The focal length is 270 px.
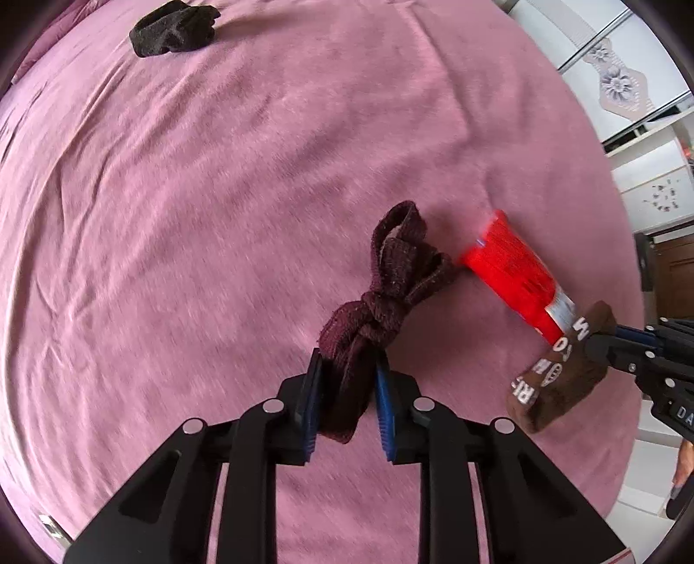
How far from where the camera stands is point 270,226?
0.127 m

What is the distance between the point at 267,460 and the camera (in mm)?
57

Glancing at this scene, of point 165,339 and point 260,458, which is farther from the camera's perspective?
point 165,339

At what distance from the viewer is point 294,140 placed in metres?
0.133

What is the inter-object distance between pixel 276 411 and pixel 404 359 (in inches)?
2.97

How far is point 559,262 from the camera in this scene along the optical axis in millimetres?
157

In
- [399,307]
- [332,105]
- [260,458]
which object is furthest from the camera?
[332,105]

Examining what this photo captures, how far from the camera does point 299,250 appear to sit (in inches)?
5.06

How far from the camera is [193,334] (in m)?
0.116

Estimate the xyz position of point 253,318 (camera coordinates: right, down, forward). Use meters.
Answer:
(-0.046, 0.013, 0.122)

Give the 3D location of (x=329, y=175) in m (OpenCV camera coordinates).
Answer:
(-0.010, -0.061, 0.134)

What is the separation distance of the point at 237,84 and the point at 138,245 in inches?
4.92

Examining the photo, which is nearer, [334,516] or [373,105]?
[334,516]

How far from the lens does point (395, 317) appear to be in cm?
10.9

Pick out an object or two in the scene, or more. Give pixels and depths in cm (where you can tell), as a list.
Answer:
- knotted maroon sock (391,277): 11.4 cm
- pink bedsheet (217,217): 12.4 cm
- crumpled black cloth (174,31)

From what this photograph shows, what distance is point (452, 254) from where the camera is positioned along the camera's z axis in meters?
0.140

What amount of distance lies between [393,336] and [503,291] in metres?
0.071

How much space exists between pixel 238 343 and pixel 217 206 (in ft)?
0.236
